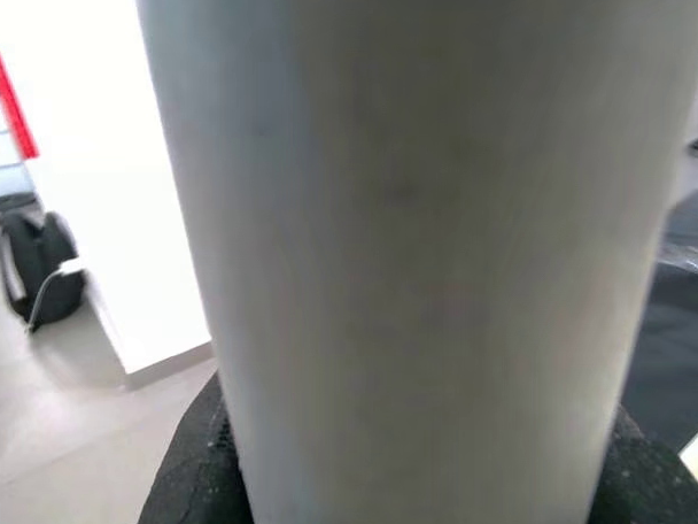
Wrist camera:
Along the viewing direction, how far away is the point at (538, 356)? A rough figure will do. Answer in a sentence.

The distance between the lens and the point at (538, 356) is 5 cm.

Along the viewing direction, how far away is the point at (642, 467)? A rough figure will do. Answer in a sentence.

The distance between the lens and the point at (642, 467) is 7 cm.

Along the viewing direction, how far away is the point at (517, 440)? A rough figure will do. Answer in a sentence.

The distance between the lens and the point at (517, 440) is 6 cm.

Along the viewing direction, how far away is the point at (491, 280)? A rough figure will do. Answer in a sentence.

The distance between the lens and the point at (491, 280) is 5 cm.

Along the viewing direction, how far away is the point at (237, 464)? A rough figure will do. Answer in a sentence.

The distance between the lens and the point at (237, 464) is 7 cm.

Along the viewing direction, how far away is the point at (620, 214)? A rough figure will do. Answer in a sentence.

The distance between the lens and the point at (620, 214) is 5 cm.

